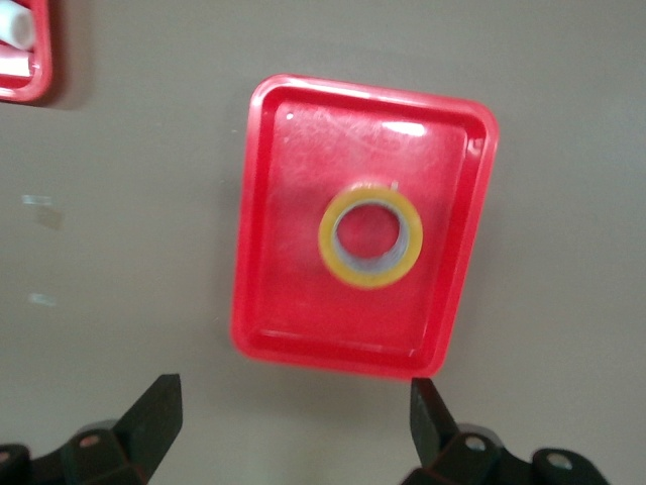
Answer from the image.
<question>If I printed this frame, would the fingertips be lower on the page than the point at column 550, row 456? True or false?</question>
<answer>False.</answer>
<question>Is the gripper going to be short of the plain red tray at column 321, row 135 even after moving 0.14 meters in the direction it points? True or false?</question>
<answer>True.</answer>
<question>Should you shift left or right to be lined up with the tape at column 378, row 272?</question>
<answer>Hmm, right.</answer>
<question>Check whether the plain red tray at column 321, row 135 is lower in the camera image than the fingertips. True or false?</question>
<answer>False.</answer>
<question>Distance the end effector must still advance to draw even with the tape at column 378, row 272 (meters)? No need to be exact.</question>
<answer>It's 0.27 meters.</answer>
